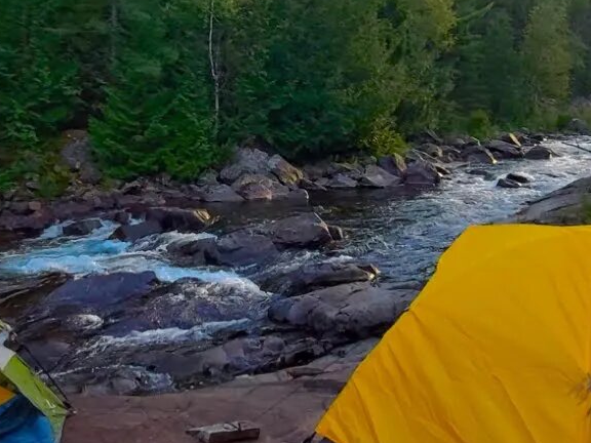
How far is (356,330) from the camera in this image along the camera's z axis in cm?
950

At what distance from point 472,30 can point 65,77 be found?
83.4 ft

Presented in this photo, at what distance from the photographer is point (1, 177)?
18843 mm

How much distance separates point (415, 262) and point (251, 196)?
8233 millimetres

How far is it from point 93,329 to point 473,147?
2356 cm

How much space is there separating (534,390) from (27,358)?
705cm

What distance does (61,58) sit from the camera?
2167 cm

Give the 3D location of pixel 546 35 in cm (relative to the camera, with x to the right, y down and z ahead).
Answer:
(1391, -1039, 3897)

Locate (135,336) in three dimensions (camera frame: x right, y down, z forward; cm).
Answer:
(-221, 158, 969)

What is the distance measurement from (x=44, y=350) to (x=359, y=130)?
58.6ft

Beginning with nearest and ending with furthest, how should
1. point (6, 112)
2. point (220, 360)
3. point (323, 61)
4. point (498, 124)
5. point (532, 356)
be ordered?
point (532, 356), point (220, 360), point (6, 112), point (323, 61), point (498, 124)

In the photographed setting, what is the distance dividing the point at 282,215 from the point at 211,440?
1249 cm

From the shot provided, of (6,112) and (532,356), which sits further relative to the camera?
(6,112)

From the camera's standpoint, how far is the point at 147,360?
29.3 ft

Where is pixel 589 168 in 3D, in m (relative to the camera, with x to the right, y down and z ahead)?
(10.08, -1.85, 24.49)

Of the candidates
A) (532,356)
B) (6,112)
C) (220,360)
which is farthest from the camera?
(6,112)

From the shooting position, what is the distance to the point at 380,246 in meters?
14.5

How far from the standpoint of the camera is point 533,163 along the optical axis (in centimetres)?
2727

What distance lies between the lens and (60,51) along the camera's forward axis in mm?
21823

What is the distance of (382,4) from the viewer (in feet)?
90.3

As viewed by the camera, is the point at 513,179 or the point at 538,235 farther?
the point at 513,179

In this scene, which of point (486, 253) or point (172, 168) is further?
point (172, 168)

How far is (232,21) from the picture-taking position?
22.7 m
